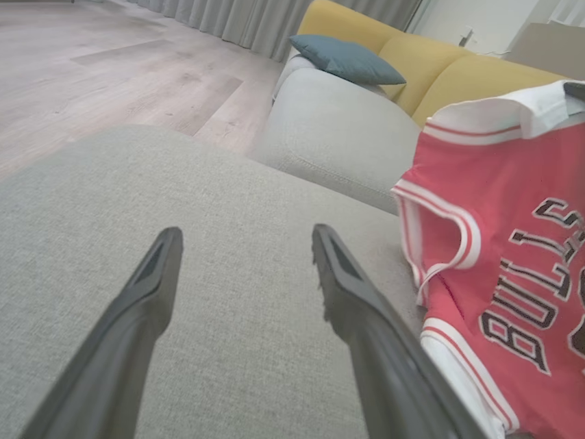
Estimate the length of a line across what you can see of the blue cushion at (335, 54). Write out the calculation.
Actual size ≈ 63.6 cm
Endpoints: (290, 37), (405, 82)
Size in pixels = √((405 - 290)² + (82 - 37)²) = 123 px
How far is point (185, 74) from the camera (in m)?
1.98
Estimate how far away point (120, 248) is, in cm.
25.6
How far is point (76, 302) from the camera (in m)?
0.21
